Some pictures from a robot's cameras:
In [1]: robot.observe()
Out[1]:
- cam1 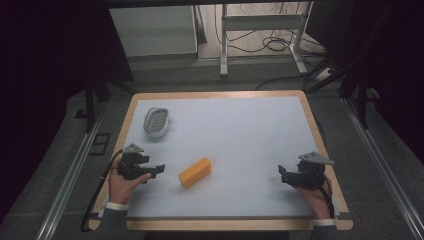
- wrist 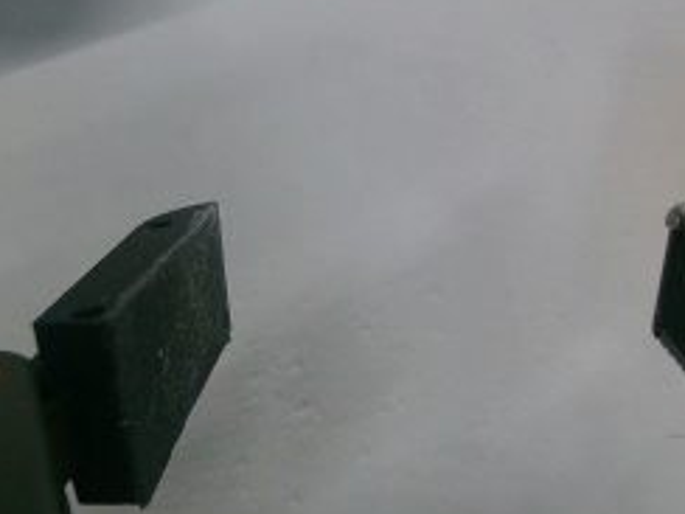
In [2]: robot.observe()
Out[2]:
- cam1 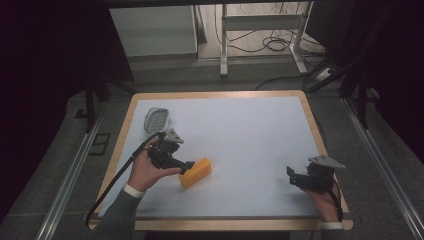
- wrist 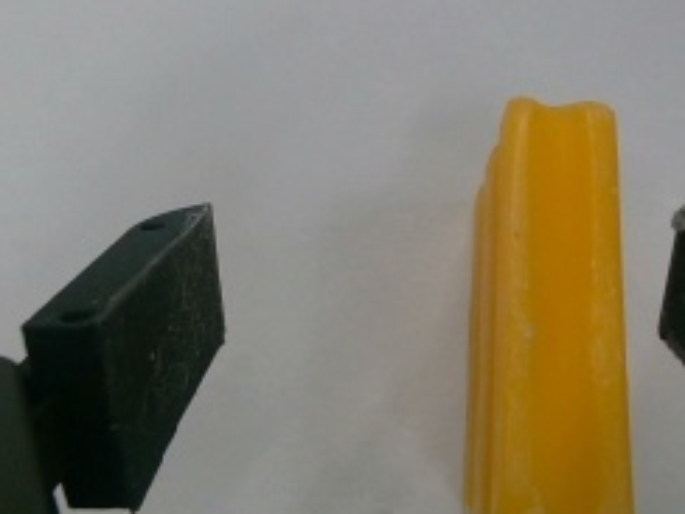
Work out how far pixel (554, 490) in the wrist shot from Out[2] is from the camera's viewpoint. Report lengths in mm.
129

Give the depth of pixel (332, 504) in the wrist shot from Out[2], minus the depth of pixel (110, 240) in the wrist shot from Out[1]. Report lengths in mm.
50

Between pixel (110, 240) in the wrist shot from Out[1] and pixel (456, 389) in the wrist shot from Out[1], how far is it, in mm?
85

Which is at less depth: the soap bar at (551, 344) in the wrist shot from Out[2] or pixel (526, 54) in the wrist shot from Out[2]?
soap bar at (551, 344) in the wrist shot from Out[2]

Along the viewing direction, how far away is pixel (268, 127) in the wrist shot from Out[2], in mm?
238

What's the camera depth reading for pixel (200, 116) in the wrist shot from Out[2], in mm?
242

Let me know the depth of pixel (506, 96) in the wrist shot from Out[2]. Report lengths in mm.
233

